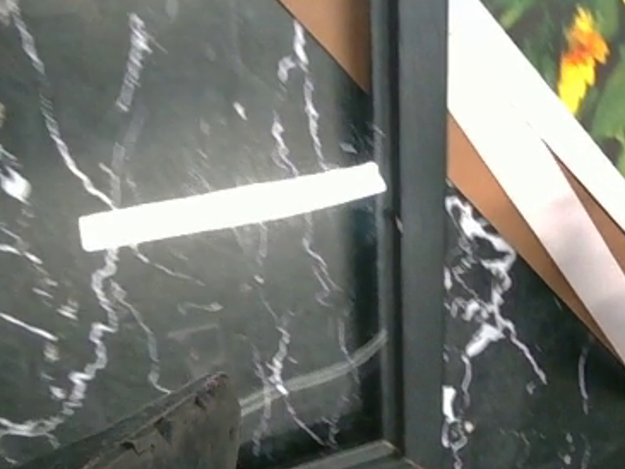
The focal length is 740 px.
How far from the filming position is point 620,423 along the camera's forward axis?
367 mm

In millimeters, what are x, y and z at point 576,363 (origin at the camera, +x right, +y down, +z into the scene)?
(128, 62, 340)

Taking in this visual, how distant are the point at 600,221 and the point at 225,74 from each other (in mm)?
173

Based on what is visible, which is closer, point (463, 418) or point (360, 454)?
point (360, 454)

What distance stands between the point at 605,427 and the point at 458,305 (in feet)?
0.425

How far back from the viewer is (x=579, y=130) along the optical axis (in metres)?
0.296

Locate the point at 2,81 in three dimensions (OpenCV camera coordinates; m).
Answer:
(-0.083, -0.041, 0.228)

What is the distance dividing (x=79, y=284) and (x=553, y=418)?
22.6 centimetres

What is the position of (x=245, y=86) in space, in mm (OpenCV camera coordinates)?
(-20, -47, 250)

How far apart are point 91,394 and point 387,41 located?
153 mm

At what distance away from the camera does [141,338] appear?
0.264m

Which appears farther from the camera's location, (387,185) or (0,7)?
(387,185)

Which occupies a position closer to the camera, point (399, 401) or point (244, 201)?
point (244, 201)

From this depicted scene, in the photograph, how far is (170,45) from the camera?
0.239m

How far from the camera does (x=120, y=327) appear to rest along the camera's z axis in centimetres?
26.0

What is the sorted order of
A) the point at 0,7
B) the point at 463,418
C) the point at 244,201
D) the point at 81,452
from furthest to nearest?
the point at 463,418 > the point at 244,201 > the point at 0,7 > the point at 81,452

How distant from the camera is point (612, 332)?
33.9cm

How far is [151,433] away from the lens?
0.114 m

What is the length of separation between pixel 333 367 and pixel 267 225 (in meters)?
0.066

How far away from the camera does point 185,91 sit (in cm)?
24.4

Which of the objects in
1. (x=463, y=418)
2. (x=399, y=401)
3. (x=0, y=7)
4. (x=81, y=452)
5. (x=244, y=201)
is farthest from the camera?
(x=463, y=418)

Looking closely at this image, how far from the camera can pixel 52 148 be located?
23.7 cm
